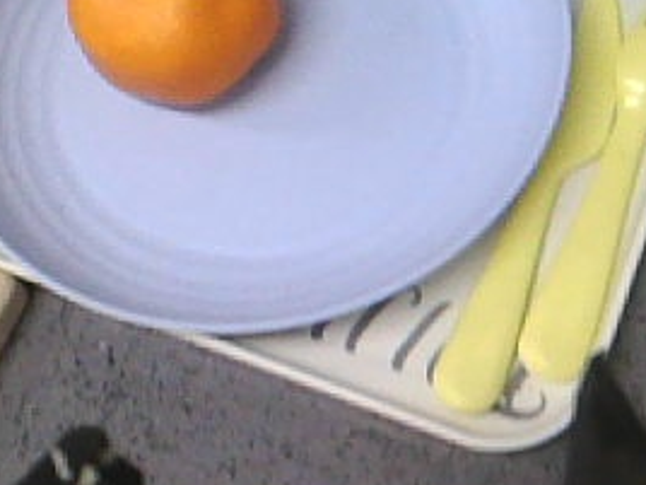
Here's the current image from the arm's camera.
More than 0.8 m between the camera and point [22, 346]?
No
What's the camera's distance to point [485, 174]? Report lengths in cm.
About 42.1 cm
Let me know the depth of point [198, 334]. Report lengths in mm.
About 401 mm
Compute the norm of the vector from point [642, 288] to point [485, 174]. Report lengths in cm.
About 6.6 cm
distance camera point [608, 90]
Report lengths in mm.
About 426 mm
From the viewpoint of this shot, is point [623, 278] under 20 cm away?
No
